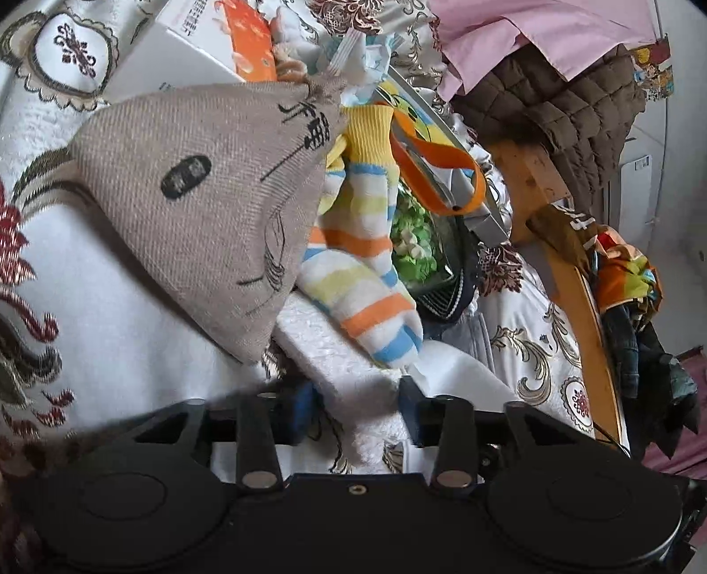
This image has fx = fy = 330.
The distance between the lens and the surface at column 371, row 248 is 0.190 meters.
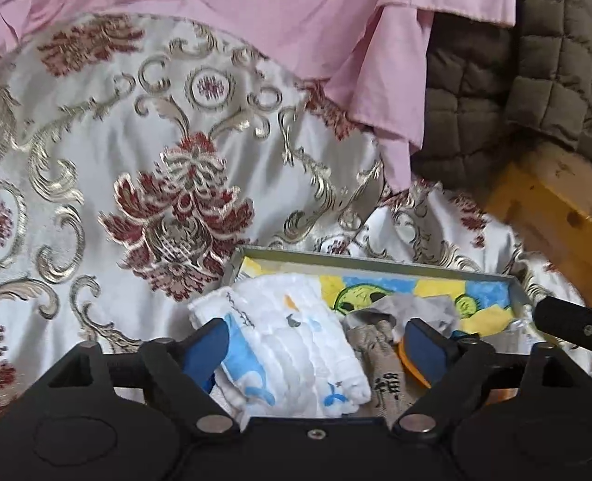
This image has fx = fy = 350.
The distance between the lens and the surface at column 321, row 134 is 0.436 meters.
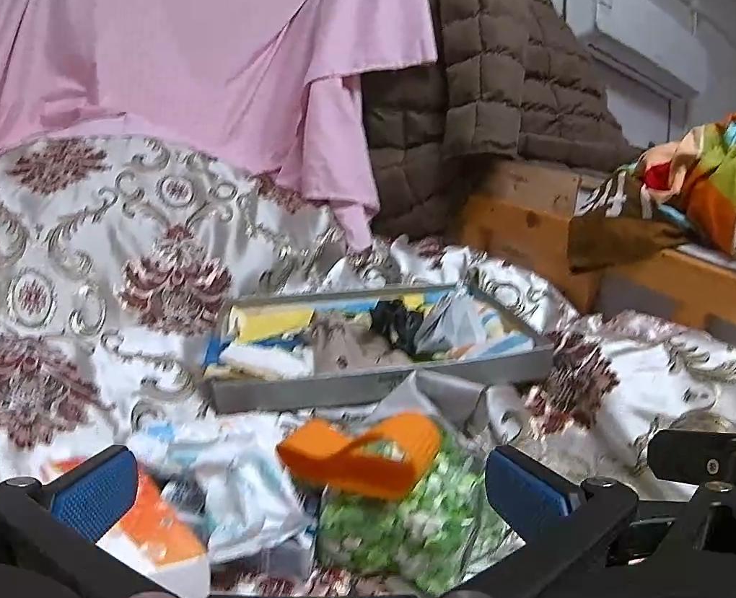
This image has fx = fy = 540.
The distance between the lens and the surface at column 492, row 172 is 0.937 meters.
